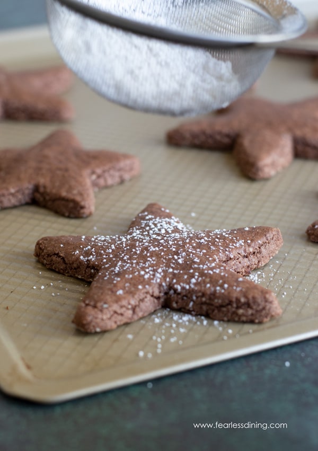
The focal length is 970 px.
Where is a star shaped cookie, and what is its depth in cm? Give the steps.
Pixel: (166, 271)
Edge pixels: (34, 254), (265, 263)
Size in the image = sqrt((265 - 34)^2 + (263 - 254)^2) = 231 px
Physical size: about 7.6 cm
Distance = focal length * physical size / size in the image = 970 * 7.6 / 231 = 31.9 cm
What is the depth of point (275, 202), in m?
0.377
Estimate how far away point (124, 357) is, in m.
0.295
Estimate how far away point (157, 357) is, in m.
0.294
